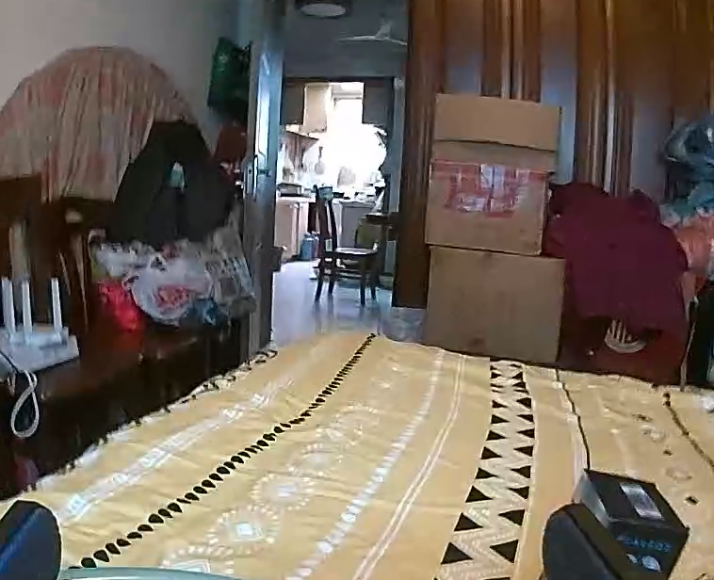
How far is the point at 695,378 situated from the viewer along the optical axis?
64.60 inches

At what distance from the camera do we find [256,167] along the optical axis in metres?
2.310

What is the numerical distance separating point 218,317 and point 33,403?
0.846 meters

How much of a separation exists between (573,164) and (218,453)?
179.2cm

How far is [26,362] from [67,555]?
3.126 ft

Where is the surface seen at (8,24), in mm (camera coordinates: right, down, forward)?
(-1034, -848, 1408)

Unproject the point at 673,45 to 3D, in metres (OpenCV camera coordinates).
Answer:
(1.236, -0.965, 1.869)

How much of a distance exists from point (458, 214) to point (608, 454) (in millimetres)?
1080

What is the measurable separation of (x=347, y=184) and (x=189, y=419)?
4.831m

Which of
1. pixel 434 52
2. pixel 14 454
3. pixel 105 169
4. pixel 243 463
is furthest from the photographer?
pixel 434 52

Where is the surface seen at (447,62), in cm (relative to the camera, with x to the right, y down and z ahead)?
(36.3, -88.7, 212.2)

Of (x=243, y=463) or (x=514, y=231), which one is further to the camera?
(x=514, y=231)

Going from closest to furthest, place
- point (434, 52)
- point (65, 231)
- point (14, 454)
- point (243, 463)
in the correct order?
point (243, 463), point (14, 454), point (65, 231), point (434, 52)

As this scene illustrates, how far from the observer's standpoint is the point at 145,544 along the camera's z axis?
0.527 metres

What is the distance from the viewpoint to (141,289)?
1.825 m

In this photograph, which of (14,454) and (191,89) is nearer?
(14,454)

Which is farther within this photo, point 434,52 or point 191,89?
point 191,89

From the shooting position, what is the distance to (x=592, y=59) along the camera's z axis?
197.3cm

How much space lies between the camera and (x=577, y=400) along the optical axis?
3.691 ft

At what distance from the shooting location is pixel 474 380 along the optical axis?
120.3 cm

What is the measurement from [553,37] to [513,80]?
24.7 centimetres

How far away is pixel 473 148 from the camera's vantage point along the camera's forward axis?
1.816m

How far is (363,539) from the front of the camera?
59.7 centimetres
